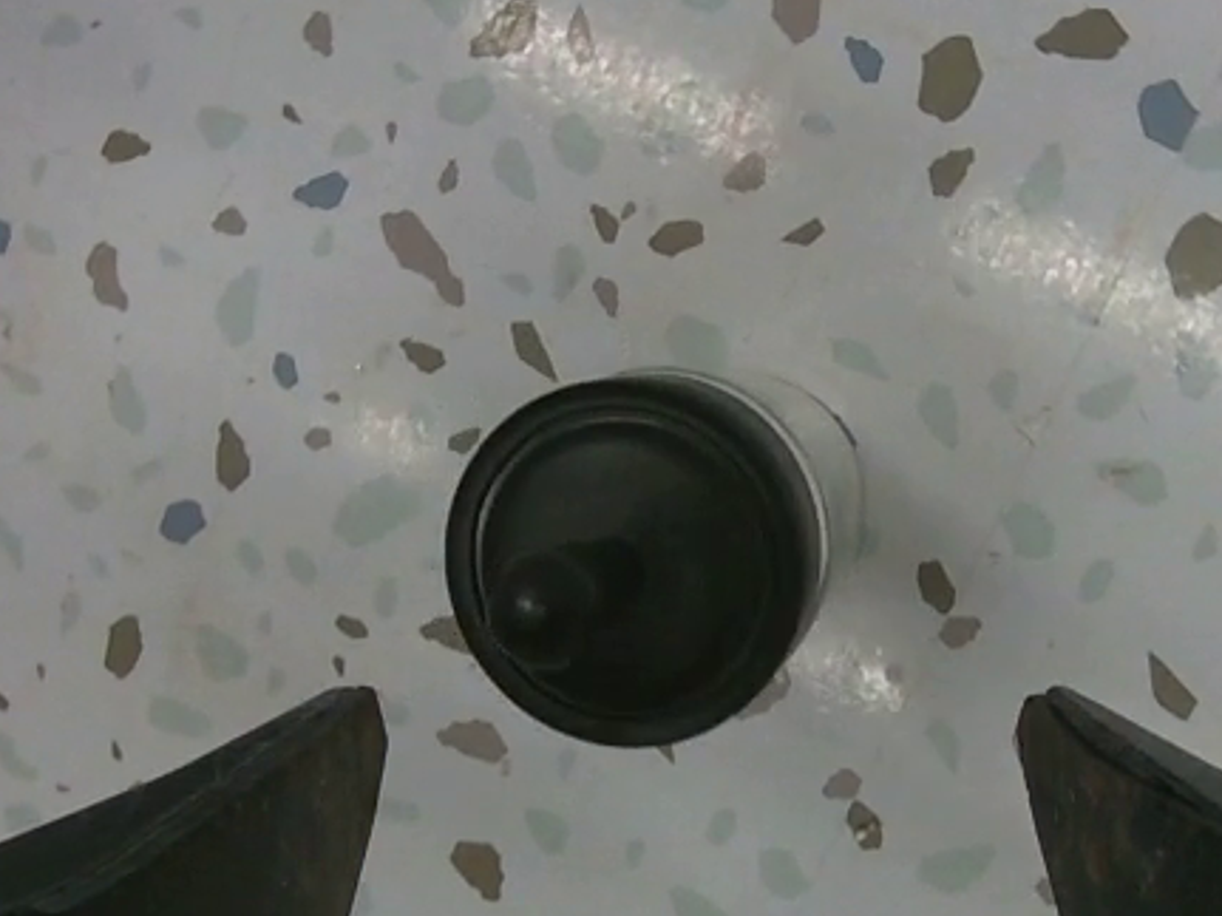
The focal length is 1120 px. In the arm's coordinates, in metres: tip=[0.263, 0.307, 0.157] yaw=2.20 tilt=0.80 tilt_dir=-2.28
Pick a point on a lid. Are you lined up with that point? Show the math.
Lid: pixel (630, 537)
Spot straight below the gripper: (735, 679)
Offset right in the image: about -0.016 m
Offset up in the image: about 0.023 m
Image right, in the arm's axes = (cos(yaw), sin(yaw)) = (cos(2.20), sin(2.20)) = (-0.589, 0.808)
Image up, in the arm's axes = (-sin(yaw), cos(yaw)) = (-0.808, -0.589)
Move = offset right * image right + offset up * image up = -0.016 * (-0.589, 0.808) + 0.023 * (-0.808, -0.589) = (-0.009, -0.026) m
New position = tip + move = (0.263, 0.307) + (-0.009, -0.026) = (0.254, 0.281) m
Distance to move = sqrt((-0.009)^2 + (-0.026)^2) = 0.028 m
Lined up (within 0.02 m)? 0.028 >= 0.02, so no
